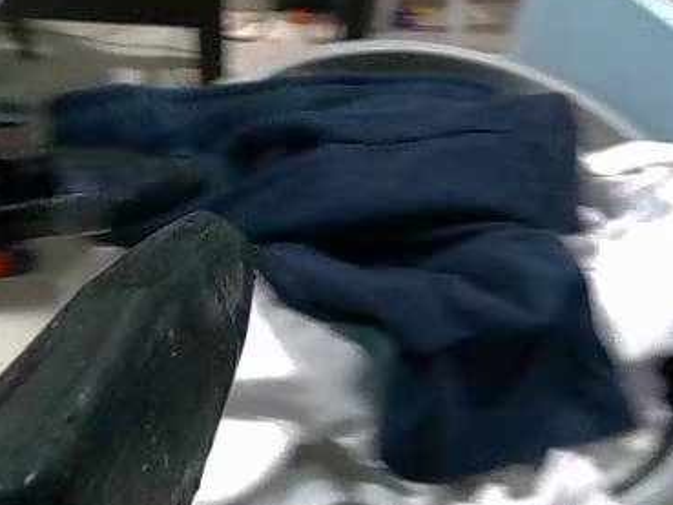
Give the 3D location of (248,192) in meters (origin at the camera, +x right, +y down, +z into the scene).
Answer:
(-0.037, -0.026, 0.322)

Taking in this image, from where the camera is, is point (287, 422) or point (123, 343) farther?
point (287, 422)

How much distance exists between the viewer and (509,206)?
0.336 metres

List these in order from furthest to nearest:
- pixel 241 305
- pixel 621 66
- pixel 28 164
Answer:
1. pixel 621 66
2. pixel 28 164
3. pixel 241 305

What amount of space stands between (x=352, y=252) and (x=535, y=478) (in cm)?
11.7

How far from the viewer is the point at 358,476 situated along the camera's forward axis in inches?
11.26

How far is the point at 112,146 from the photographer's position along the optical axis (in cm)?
34.5

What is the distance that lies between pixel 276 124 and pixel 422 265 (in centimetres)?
10.1

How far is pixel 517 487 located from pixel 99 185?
195 mm

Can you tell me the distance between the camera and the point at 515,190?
34.4 centimetres

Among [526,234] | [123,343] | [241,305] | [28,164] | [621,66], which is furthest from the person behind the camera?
[621,66]

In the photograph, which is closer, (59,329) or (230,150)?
(59,329)

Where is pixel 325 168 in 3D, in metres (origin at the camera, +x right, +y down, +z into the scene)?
(-0.004, -0.037, 0.328)

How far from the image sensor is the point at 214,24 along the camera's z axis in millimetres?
817

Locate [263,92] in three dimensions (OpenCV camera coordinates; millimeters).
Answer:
(-39, -87, 402)

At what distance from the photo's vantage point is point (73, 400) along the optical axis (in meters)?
0.065

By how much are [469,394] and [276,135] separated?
0.503ft

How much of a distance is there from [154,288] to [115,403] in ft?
0.048

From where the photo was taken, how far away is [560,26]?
0.504 metres

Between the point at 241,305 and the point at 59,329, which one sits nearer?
the point at 59,329

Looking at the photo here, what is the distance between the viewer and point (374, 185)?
32.4 cm

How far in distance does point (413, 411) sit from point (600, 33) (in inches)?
13.01

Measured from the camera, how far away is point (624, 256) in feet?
1.210
